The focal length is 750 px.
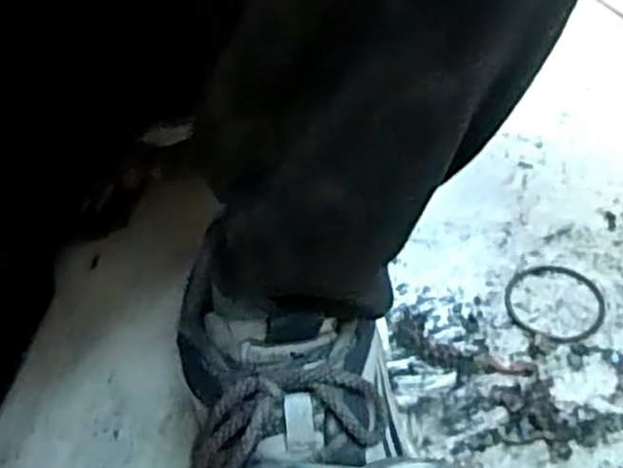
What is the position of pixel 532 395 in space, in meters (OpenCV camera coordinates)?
(0.120, 0.088, 0.407)

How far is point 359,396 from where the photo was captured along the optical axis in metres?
0.322

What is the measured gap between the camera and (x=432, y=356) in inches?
16.79

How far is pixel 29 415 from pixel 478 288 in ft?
0.894

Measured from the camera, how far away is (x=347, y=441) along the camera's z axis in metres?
0.312

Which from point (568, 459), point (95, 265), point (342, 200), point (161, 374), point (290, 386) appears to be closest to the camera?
point (342, 200)

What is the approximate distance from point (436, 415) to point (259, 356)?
140mm

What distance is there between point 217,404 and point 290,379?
33 millimetres

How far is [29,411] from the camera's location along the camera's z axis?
0.416m

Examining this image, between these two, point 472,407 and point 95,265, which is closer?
point 472,407

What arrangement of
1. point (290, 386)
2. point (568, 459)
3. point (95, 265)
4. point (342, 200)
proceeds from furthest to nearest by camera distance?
1. point (95, 265)
2. point (568, 459)
3. point (290, 386)
4. point (342, 200)

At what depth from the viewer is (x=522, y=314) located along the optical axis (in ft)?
1.455

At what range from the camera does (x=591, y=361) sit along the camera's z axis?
42.0 centimetres

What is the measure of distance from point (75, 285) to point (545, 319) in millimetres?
292

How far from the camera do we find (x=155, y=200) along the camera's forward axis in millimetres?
527

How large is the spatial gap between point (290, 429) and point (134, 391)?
14.6 cm

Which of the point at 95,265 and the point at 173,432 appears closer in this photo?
the point at 173,432

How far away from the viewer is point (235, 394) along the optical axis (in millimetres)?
307

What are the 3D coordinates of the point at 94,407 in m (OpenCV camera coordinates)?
(-0.121, 0.096, 0.415)

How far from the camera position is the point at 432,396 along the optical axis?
41.0 cm

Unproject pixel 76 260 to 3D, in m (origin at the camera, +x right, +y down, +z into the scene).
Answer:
(-0.153, 0.017, 0.486)

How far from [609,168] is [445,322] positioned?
0.604 ft

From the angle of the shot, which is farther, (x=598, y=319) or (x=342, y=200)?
(x=598, y=319)
